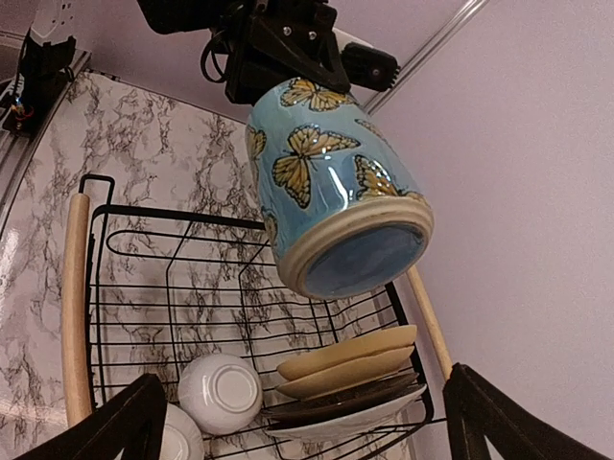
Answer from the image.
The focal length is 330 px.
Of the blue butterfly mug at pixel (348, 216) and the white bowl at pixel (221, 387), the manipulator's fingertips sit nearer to the blue butterfly mug.
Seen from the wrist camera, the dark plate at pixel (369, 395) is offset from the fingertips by 3 inches right.
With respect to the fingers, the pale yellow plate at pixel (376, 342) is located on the right.
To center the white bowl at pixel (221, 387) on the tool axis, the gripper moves 4 inches left and 9 inches down.
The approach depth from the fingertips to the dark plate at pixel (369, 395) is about 5 inches.
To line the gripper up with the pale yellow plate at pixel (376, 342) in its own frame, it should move 3 inches right and 7 inches down.
